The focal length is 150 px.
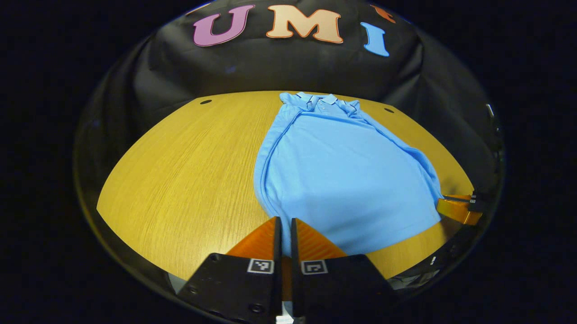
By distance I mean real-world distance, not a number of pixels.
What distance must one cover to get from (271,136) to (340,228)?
199 millimetres

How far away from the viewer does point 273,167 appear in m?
0.20

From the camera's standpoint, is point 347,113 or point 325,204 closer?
point 325,204

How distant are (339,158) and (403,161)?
14.8 cm

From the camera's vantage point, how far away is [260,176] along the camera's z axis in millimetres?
185

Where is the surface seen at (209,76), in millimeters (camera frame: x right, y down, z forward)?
(-368, -463, 473)

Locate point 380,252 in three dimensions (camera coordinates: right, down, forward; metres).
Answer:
(0.106, 0.115, 0.110)

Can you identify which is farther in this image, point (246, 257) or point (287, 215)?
point (287, 215)

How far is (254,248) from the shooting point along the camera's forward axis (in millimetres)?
85

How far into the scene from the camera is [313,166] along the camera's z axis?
20.7 centimetres

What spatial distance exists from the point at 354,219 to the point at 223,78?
728mm

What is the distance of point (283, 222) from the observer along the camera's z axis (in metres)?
0.13

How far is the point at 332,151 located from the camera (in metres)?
0.24

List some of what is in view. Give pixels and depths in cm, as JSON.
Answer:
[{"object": "blue shirt", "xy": [343, 179], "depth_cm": 18.9}, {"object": "wooden worktop", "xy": [189, 171], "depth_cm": 19.2}]

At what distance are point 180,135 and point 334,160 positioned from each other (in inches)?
13.90

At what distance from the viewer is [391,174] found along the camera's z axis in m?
0.20

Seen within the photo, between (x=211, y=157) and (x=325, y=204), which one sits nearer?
(x=325, y=204)

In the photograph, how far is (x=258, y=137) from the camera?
265 mm
